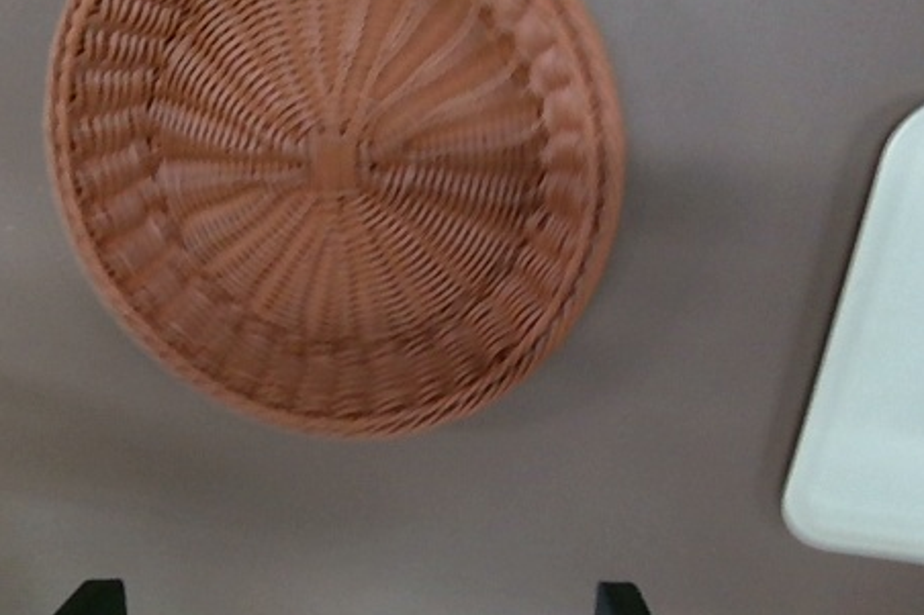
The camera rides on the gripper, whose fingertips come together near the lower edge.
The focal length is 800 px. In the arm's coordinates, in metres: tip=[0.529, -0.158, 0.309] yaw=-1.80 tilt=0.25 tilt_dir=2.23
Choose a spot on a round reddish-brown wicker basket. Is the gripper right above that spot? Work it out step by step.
Round reddish-brown wicker basket: pixel (336, 142)
Where the gripper would land: (486, 243)
Gap right in the picture ≈ -0.083 m
Gap up in the picture ≈ 0.055 m
Picture right, in the arm's axes = (cos(yaw), sin(yaw)) = (cos(-1.80), sin(-1.80)) = (-0.227, -0.974)
Picture up, in the arm's axes = (-sin(yaw), cos(yaw)) = (0.974, -0.227)
Move = gap right × picture right + gap up × picture up = -0.083 × (-0.227, -0.974) + 0.055 × (0.974, -0.227) = (0.072, 0.068) m
Goal = tip + move = (0.529, -0.158) + (0.072, 0.068) = (0.601, -0.090) m
Length of the move = √(0.072² + 0.068²) = 0.099 m
Lined up (within 0.02 m)? 0.099 ≥ 0.02, so no
